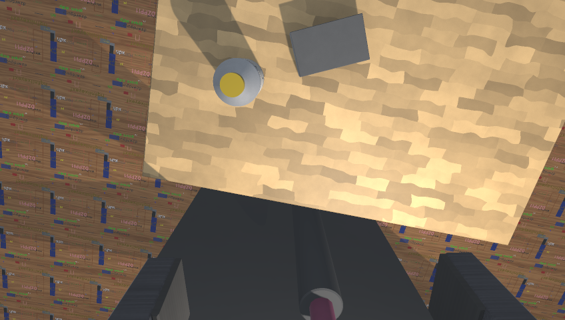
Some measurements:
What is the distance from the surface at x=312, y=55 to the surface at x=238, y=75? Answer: 15.3 centimeters.
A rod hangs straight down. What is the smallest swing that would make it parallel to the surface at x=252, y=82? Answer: 33 deg.
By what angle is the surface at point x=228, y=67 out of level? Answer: 57 deg.
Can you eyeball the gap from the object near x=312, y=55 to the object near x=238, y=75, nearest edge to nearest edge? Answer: 5.7 centimeters.
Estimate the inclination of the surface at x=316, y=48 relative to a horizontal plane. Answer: 0 deg.
